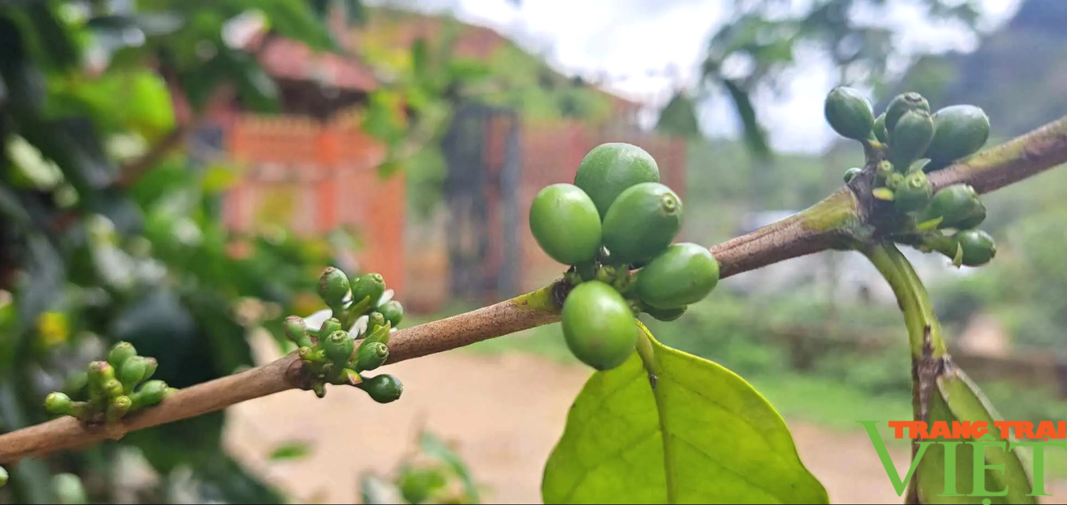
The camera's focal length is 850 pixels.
**Question:** Report the depth value at the cluster of green coffee cherries at pixel (619,247).
**Answer:** Approximately 14.5 cm.

**Question:** Which lies at a shorter distance from the camera: pixel (944,170) or the green coffee cherry at pixel (598,325)?
**Answer:** The green coffee cherry at pixel (598,325).

**Question:** For the log: distance between the cluster of green coffee cherries at pixel (619,247) and the green coffee cherry at pixel (598,325)?
**Answer:** Approximately 2.0 cm.

**Question:** Depth reading at pixel (752,419)?
**Answer:** Approximately 19.7 cm.

